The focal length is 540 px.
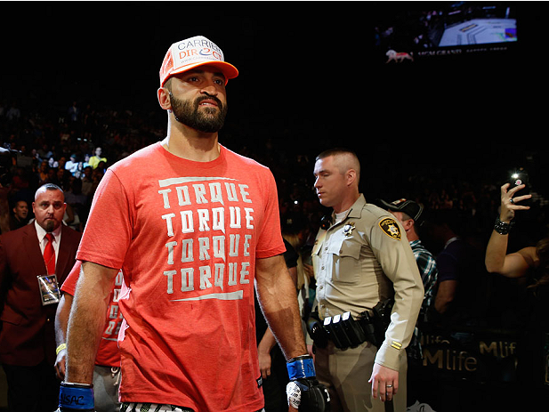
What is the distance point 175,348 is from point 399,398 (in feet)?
5.90

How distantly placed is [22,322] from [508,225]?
3335 millimetres

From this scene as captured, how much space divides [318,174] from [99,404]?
6.15ft

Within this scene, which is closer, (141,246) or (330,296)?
(141,246)

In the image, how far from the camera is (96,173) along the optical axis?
10465 mm

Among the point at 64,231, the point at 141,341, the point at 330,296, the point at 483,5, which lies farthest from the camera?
the point at 483,5

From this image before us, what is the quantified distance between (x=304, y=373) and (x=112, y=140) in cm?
1311

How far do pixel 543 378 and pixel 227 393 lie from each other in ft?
8.31

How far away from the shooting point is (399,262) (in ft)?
10.1

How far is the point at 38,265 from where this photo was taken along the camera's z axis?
4.02 meters

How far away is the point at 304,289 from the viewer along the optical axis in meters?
5.17

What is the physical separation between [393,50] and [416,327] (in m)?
16.2

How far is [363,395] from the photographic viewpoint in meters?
3.11

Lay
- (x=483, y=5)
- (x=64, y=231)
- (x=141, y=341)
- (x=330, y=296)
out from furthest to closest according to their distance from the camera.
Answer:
1. (x=483, y=5)
2. (x=64, y=231)
3. (x=330, y=296)
4. (x=141, y=341)

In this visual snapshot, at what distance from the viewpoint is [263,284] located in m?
2.14

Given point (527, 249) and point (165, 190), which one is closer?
point (165, 190)

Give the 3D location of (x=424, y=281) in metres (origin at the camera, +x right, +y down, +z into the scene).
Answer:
(1.10, 0.55, 3.95)

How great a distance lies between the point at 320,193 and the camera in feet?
11.6

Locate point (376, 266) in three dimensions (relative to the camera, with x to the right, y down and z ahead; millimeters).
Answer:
(612, 362, 3247)

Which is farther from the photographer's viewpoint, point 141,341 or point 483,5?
point 483,5

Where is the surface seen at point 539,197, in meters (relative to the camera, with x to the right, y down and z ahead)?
(5.85, -0.18, 11.94)

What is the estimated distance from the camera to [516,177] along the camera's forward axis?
9.69 feet

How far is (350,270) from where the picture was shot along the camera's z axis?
324 centimetres
